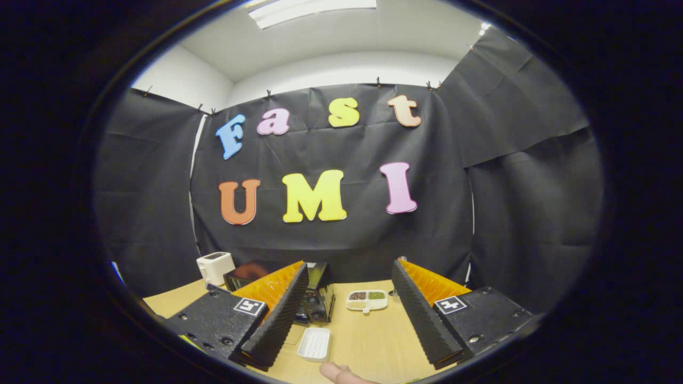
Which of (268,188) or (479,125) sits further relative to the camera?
(268,188)

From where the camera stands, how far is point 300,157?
95.1cm

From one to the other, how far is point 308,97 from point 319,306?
1277 mm

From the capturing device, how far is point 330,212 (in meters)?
0.914

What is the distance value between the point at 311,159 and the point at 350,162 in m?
0.227

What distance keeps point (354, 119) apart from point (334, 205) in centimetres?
59.7

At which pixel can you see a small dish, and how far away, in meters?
(366, 300), 0.562 meters

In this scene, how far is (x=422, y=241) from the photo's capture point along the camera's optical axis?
849 millimetres

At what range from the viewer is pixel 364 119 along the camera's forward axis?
3.109 feet

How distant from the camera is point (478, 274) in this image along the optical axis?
2.165 ft

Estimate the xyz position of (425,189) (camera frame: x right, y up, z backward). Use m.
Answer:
(0.455, 0.040, -0.876)

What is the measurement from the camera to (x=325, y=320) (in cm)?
40.7

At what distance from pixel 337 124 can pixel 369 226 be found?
27.50 inches

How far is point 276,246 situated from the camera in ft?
2.872

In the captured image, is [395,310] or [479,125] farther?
[479,125]

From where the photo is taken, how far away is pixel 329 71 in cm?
110.8

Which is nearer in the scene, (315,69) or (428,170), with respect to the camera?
(428,170)

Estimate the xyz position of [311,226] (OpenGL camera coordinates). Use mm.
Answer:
(-173, -188, -906)

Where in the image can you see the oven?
(317, 293)
